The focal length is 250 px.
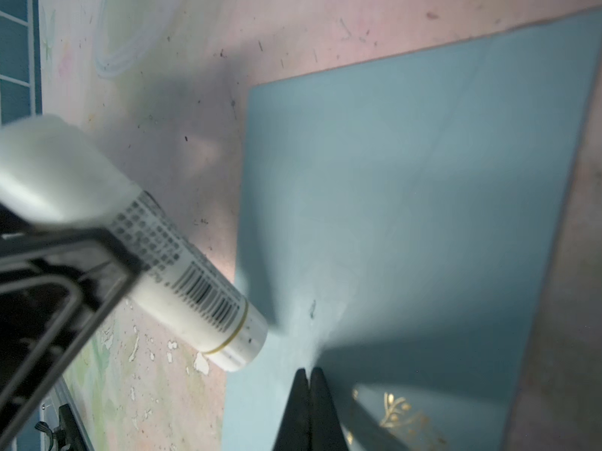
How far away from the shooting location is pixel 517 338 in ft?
0.197

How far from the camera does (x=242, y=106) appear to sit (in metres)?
0.123

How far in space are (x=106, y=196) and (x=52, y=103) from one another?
0.477 meters

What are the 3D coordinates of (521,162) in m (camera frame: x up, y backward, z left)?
(0.014, -0.060, -0.053)

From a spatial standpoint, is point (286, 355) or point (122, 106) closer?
point (286, 355)

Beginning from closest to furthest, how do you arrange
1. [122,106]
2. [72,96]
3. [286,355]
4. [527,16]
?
1. [527,16]
2. [286,355]
3. [122,106]
4. [72,96]

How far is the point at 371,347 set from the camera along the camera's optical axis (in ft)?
0.269

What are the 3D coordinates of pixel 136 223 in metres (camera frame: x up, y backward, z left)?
(0.000, -0.071, 0.045)

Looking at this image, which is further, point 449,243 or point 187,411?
point 187,411

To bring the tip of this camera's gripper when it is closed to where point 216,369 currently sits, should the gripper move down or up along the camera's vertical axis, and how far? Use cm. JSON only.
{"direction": "down", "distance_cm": 2.3}

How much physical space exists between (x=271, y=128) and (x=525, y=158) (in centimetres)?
8.6

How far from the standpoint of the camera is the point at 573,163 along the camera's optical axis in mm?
55

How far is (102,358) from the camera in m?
0.281

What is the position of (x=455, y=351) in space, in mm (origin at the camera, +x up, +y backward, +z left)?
(-32, -68, -42)

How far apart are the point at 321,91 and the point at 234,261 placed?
0.273 ft

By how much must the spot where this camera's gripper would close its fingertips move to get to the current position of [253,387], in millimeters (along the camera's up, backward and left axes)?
(-19, -29, 24)

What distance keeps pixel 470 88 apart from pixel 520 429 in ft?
0.268

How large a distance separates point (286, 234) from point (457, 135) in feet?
0.215

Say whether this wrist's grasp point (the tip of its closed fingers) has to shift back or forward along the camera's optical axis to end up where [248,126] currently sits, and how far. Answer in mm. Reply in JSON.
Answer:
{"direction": "forward", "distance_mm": 28}

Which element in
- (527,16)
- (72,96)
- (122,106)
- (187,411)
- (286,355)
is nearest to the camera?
(527,16)

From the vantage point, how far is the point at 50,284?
66 mm

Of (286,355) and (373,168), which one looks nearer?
(373,168)

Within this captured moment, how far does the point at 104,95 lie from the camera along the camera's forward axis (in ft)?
0.804

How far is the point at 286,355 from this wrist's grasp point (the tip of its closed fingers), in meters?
0.016

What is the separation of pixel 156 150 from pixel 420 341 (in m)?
0.191

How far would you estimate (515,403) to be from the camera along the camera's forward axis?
6.0 cm

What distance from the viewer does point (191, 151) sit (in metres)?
0.153
